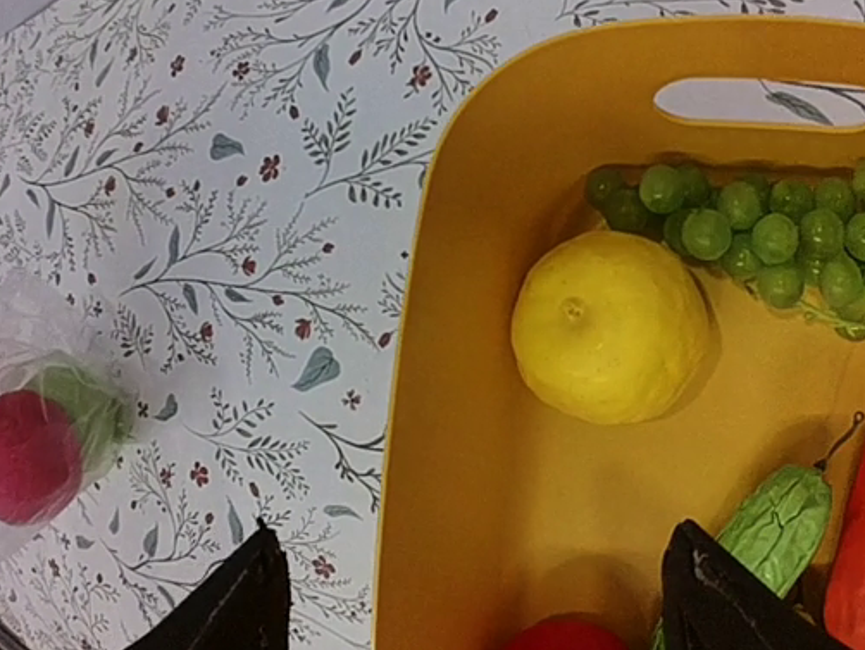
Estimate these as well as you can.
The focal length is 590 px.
### Want the lemon farther from the image centre? Push it from which side, right or left?
Left.

### In a left-to-right scan of the image, is the lemon met after or before the midpoint?
After.

